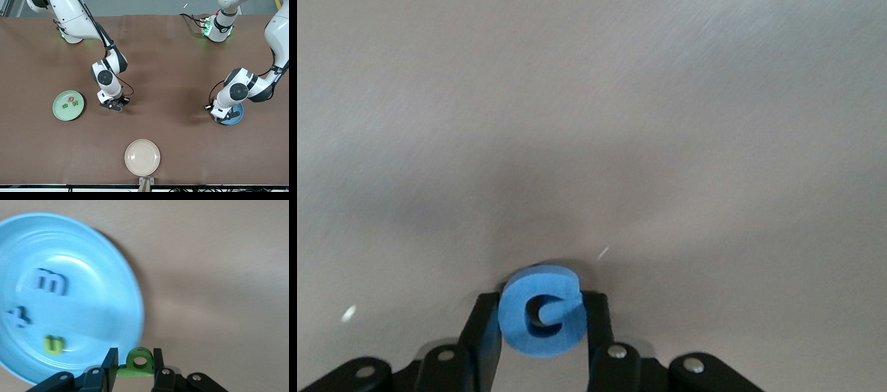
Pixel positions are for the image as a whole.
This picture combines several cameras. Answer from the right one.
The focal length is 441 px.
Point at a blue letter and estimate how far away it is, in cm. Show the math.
Pixel: (541, 311)
Edges: (531, 268), (551, 356)
Span in the image = sqrt((551 - 531)^2 + (356 - 268)^2) = 90 px
True span: about 3.2 cm
Depth = focal length * true span / span in the image = 441 * 3.2 / 90 = 15.7 cm
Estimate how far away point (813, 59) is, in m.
0.147
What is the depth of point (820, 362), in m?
0.160
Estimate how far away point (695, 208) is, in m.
0.155
